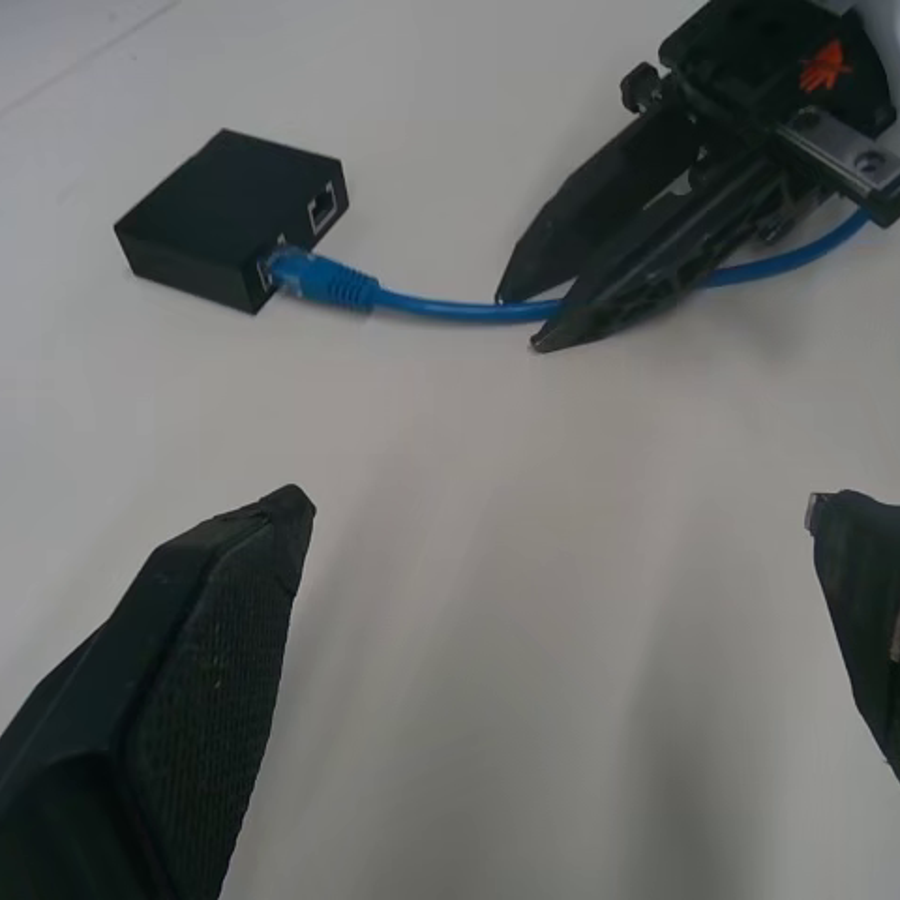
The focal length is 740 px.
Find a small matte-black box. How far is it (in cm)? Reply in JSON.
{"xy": [254, 195], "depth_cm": 22.6}
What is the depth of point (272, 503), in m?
0.10
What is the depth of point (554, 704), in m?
0.16
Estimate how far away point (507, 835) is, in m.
0.14
